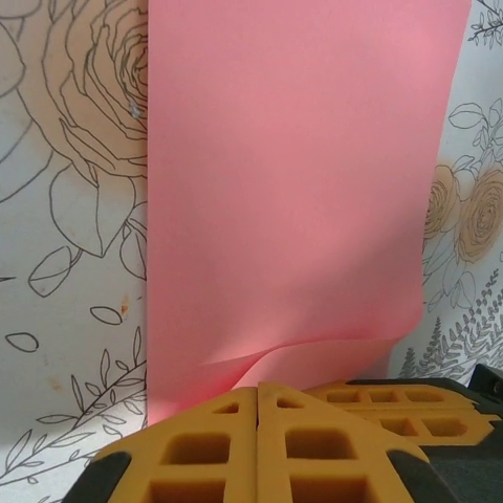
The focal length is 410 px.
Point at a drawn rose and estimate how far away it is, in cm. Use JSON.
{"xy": [482, 212], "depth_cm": 16.4}
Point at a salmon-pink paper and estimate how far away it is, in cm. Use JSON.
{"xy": [297, 110], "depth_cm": 9.5}
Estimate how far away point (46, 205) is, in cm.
7.1
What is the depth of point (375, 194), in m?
0.12
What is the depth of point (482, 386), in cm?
14.7
